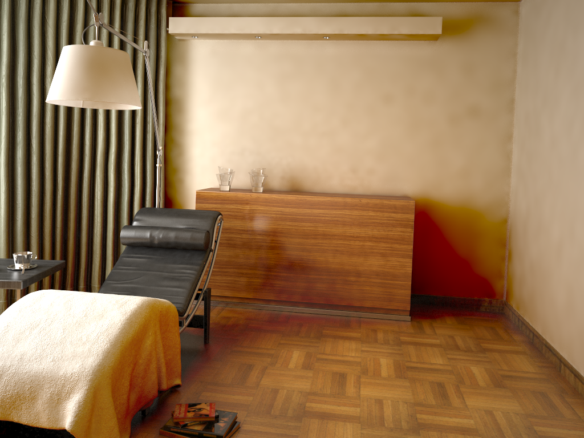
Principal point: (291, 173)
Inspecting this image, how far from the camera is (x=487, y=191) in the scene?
405cm

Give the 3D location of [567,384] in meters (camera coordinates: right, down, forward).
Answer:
(1.50, 1.15, 2.75)

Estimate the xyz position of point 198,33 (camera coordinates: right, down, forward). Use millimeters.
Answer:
(-764, -1145, 4128)

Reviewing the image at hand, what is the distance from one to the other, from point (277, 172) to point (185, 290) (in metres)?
1.59

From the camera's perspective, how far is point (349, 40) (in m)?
4.17

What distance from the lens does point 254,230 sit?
3.87 m

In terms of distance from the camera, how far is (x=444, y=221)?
410 cm

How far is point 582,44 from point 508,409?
198 centimetres

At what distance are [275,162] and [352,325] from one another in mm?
1484

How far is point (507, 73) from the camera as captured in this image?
158 inches

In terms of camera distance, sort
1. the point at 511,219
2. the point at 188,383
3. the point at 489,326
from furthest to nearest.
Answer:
the point at 511,219, the point at 489,326, the point at 188,383

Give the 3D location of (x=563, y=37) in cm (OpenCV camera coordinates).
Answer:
(166, -83, 308)

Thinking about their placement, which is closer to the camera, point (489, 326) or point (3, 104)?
point (3, 104)

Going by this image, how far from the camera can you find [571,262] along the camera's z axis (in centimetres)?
283

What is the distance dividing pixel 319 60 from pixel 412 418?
2.82 metres

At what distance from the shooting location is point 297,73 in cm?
424

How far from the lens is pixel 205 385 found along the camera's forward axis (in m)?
2.59

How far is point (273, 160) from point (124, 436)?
8.48 feet

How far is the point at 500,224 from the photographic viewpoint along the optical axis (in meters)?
4.05

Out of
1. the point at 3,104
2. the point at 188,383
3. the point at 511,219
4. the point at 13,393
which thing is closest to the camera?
the point at 13,393

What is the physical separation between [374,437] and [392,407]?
295 millimetres

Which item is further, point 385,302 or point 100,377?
point 385,302

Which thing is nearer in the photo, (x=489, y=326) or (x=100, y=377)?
(x=100, y=377)
